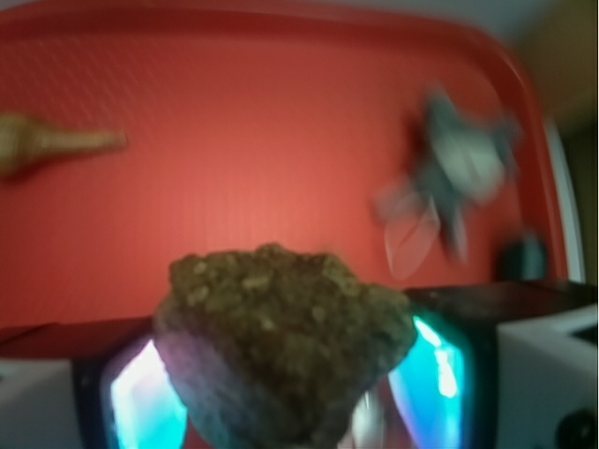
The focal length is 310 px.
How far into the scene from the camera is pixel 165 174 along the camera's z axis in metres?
0.160

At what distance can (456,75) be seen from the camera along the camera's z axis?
193 millimetres

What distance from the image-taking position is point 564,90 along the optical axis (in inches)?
6.68

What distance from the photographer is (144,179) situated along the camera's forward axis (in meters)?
0.158

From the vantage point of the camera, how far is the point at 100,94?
0.158 m

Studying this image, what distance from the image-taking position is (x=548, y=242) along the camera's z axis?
16.9cm

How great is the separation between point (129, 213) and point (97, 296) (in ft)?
0.142

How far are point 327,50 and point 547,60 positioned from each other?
0.141m

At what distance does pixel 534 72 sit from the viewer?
0.184 metres

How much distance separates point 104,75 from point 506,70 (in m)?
0.246

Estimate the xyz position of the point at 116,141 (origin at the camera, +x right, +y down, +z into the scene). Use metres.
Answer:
(-0.087, -0.045, 0.157)

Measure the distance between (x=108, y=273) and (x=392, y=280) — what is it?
0.483ft

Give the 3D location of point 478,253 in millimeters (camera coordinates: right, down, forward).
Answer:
(113, 14, 175)

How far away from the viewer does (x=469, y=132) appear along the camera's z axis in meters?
0.157

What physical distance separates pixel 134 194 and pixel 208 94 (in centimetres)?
6.7

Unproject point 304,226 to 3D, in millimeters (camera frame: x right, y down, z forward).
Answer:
(11, -1, 167)

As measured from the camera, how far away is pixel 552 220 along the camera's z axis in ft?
0.557

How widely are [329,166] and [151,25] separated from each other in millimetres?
128
